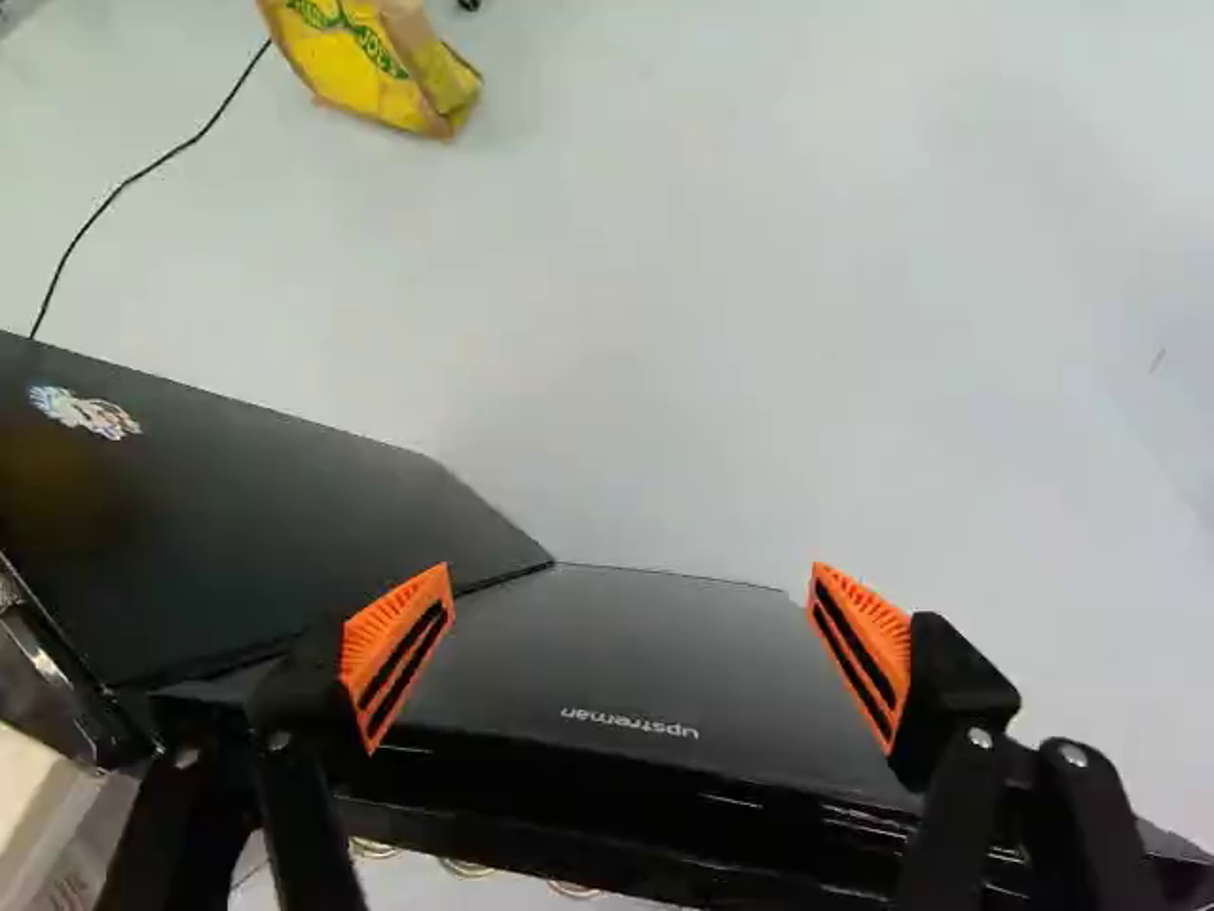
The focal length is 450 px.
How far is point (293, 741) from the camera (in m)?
0.103
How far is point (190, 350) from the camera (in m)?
1.152
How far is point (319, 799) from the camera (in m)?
0.092
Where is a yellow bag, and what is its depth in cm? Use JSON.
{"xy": [370, 65], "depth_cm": 100.9}
